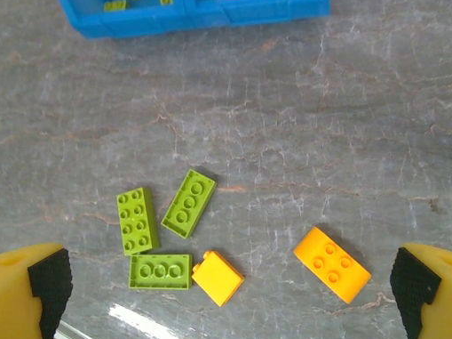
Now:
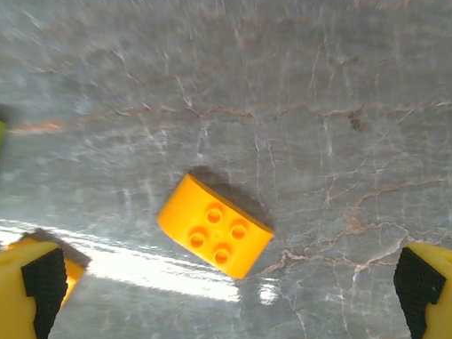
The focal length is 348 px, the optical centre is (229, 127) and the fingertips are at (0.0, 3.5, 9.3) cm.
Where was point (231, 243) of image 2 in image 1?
[340, 270]
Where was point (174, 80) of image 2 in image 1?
[311, 169]
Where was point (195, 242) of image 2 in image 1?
[316, 265]
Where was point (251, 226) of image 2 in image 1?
[355, 263]
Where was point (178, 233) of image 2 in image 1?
[306, 258]
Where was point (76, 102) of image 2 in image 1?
[255, 177]
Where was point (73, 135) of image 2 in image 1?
[250, 195]
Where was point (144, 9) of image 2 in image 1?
[297, 129]
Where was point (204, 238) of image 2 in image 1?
[322, 263]
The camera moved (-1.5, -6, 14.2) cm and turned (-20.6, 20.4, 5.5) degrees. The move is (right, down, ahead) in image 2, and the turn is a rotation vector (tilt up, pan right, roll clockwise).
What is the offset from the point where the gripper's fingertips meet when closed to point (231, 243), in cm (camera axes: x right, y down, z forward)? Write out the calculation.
Same point in image 1: (340, 270)
Lens distortion: small
Without the rotation = (340, 270) rotated by (20.6, -20.4, -5.5) degrees = (214, 129)
Parallax in y = 129 - 243 = -114 px
Pixels from centre = 129 - 127 = 2 px
Depth = (focal length · move down - pixels from centre · move ahead) / parallax = (348 · (-6) - 2 · 14.2) / (-114) = (-2088 - 28.4) / (-114) = -2116.4 / (-114) = 18.6 cm
Right of the camera = (x - centre x) · depth / focal length = (231 - 229) · 18.6 / 348 = 0.1 cm
Down from the camera = (y - centre y) · depth / focal length = (243 - 127) · 18.6 / 348 = 6.2 cm
Offset = (right, down, depth) - fingertips = (0.1, 6.2, 18.6) - (0.0, 3.5, 9.3) = (0.1, 2.7, 9.3) cm
Would the fingertips close on that exact spot? no
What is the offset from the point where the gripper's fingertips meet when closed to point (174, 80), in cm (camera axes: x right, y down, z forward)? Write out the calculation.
Same point in image 1: (311, 169)
Lens distortion: small
Without the rotation = (311, 169) rotated by (20.6, -20.4, -5.5) degrees = (182, 39)
Parallax in y = 39 - 80 = -41 px
Pixels from centre = 39 - 127 = -88 px
Depth = (focal length · move down - pixels from centre · move ahead) / parallax = (348 · (-6) - (-88) · 14.2) / (-41) = (-2088 - (-1249.6)) / (-41) = -838.4 / (-41) = 20.4 cm
Right of the camera = (x - centre x) · depth / focal length = (174 - 229) · 20.4 / 348 = -3.2 cm
Down from the camera = (y - centre y) · depth / focal length = (80 - 127) · 20.4 / 348 = -2.8 cm
Offset = (right, down, depth) - fingertips = (-3.2, -2.8, 20.4) - (0.0, 3.5, 9.3) = (-3.2, -6.3, 11.1) cm
Would the fingertips close on that exact spot? no
